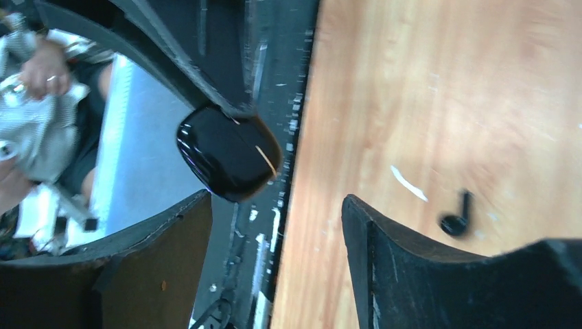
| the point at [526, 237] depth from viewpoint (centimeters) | 17.3 |
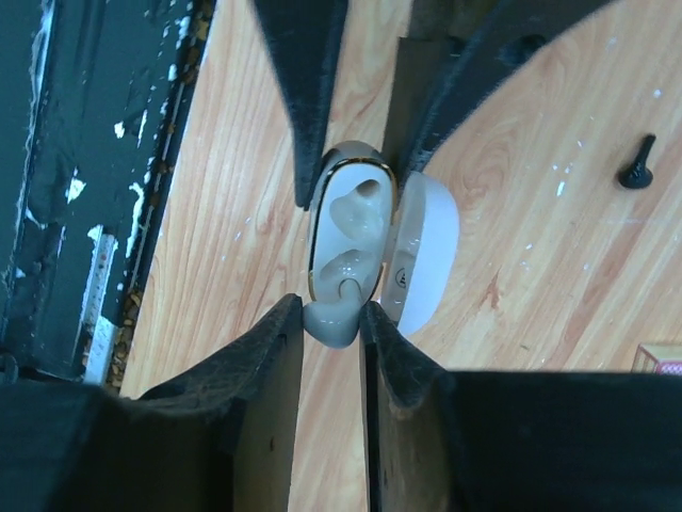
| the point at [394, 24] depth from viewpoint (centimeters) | 23.2 |
